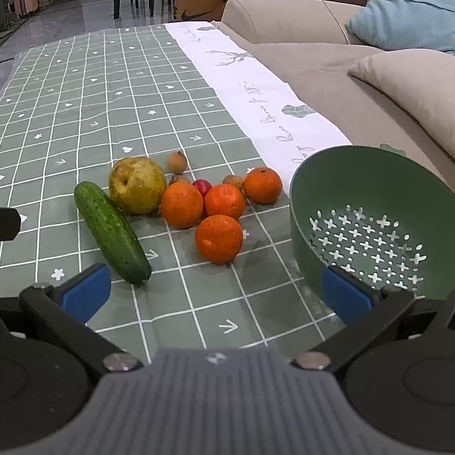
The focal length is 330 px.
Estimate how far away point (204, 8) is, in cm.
238.6
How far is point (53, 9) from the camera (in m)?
3.579
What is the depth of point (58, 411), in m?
0.040
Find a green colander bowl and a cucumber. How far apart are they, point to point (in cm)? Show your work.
Green colander bowl: pixel (369, 213), depth ~ 36.0 cm
Cucumber: pixel (118, 245), depth ~ 29.0 cm
Gap in the image plane ~ 27.3 cm
Depth gap = 36.0 - 29.0 = 7.0 cm
Total distance = sqrt(gap in the image plane**2 + depth gap**2) = sqrt(27.3**2 + 7.0**2) = 28.2 cm
